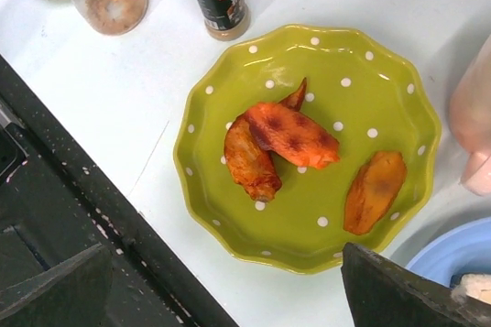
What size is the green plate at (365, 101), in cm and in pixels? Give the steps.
Actual size ≈ 18.8 cm
Opposite edges: (181, 128), (433, 168)
Apparent size = √((433 − 181)² + (168 − 128)²) = 255 px
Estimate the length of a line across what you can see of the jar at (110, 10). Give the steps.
Actual size ≈ 5.9 cm
Opposite edges: (79, 10), (146, 10)
Apparent size = 146 − 79 = 67 px
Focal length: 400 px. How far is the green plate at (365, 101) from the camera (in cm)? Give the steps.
Depth = focal length × actual size / apparent size = 400 × 18.8 / 255 = 29.5 cm
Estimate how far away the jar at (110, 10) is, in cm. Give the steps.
Depth = focal length × actual size / apparent size = 400 × 5.9 / 67 = 35.2 cm
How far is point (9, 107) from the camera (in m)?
0.392
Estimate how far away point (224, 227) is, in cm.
30.3
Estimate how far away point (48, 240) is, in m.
0.344
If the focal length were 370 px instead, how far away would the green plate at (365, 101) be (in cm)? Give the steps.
Depth = focal length × actual size / apparent size = 370 × 18.8 / 255 = 27.3 cm
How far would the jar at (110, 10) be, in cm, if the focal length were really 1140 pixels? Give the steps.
Depth = focal length × actual size / apparent size = 1140 × 5.9 / 67 = 100.4 cm
